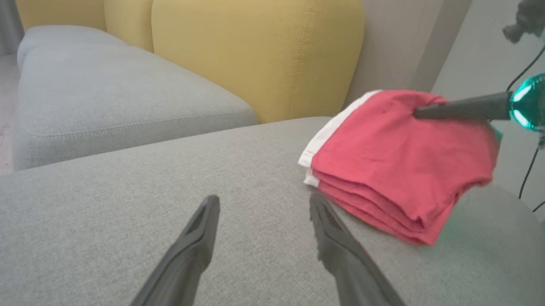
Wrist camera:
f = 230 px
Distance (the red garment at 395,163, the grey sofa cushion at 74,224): 30.5 centimetres
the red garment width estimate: 15.3 centimetres
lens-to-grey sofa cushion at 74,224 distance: 19.2 centimetres
